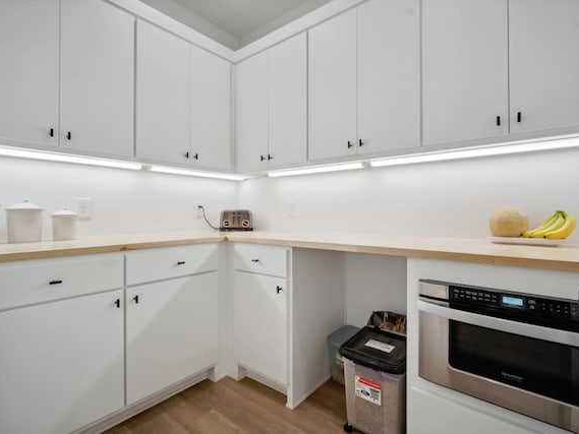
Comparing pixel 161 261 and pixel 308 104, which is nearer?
pixel 161 261

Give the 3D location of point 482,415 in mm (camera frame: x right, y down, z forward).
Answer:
(676, 693, 988)

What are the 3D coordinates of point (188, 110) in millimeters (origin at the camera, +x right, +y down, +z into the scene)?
(-721, -768, 2104)

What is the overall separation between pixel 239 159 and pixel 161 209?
72cm

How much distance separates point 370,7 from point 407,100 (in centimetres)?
61

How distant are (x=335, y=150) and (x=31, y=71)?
5.32 ft

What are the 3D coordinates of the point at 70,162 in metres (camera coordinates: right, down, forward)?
(-1.32, -0.33, 1.80)

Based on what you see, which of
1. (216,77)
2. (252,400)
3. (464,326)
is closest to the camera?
(464,326)

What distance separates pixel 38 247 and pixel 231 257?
0.94 meters

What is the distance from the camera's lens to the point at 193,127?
2.14m

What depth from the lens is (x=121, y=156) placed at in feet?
5.85

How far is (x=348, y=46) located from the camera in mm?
1730

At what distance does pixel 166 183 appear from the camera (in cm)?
225

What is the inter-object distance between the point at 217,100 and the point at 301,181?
2.99 feet

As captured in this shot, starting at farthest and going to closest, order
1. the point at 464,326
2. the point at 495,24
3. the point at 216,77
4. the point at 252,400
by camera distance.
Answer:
the point at 216,77, the point at 252,400, the point at 495,24, the point at 464,326

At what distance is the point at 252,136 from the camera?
2.26 meters

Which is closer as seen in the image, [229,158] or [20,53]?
[20,53]

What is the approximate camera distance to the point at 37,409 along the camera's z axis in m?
1.23

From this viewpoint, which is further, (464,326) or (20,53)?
(20,53)

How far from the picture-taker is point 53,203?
1.76 metres

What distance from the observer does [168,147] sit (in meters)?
2.00

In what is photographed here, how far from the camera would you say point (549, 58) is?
1151 millimetres

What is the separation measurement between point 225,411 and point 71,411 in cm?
70
